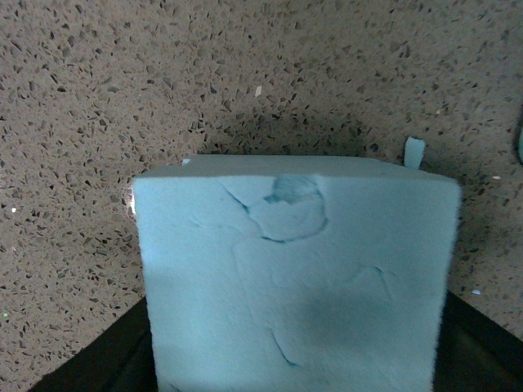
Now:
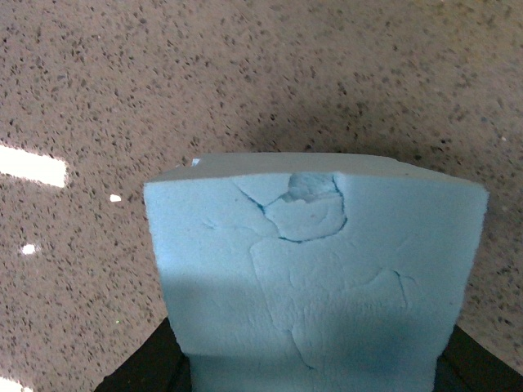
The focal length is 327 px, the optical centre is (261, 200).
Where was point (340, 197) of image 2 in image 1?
moved
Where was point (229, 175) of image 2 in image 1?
moved
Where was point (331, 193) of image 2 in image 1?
moved
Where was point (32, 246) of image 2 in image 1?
out of view
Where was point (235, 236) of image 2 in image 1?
moved
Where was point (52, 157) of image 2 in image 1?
out of view
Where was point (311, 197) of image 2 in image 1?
moved
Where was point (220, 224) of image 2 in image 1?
moved
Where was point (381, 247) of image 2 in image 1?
moved
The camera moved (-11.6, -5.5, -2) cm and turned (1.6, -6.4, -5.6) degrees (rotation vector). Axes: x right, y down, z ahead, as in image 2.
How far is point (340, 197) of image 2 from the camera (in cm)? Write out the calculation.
Same point in image 1: it moved, so can't triangulate
Estimated depth ≈ 5.8 cm
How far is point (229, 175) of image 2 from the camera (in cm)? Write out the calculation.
Same point in image 1: it moved, so can't triangulate
Estimated depth ≈ 6.0 cm
